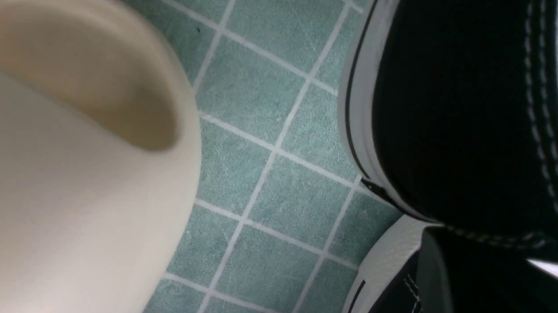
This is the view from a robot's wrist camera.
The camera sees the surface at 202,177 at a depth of 20.1 centimetres.
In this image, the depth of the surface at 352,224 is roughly 21.8 centimetres.
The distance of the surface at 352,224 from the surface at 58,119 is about 14.7 centimetres.
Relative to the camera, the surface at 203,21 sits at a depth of 18.7 centimetres.
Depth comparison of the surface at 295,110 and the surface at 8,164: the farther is the surface at 295,110.
